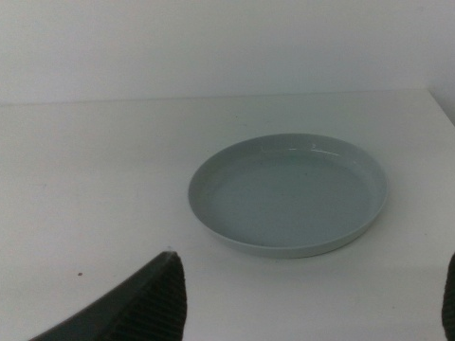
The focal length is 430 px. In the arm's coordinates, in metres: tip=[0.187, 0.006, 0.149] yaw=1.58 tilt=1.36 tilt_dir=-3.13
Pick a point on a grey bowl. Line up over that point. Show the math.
Grey bowl: pixel (287, 193)
Spot straight below the gripper: below the image
Error right in the image ≈ -0.012 m
Error up in the image ≈ 0.249 m
Image right, in the arm's axes = (cos(yaw), sin(yaw)) = (cos(1.58), sin(1.58)) = (-0.009, 1.000)
Image up, in the arm's axes = (-sin(yaw), cos(yaw)) = (-1.000, -0.009)
Move = error right × image right + error up × image up = -0.012 × (-0.009, 1.000) + 0.249 × (-1.000, -0.009) = (-0.249, -0.014) m
New position = tip + move = (0.187, 0.006) + (-0.249, -0.014) = (-0.062, -0.008) m
Distance to move = √((-0.249)² + (-0.014)²) = 0.249 m
Lined up before moving (within 0.02 m)? 0.249 ≥ 0.02, so no
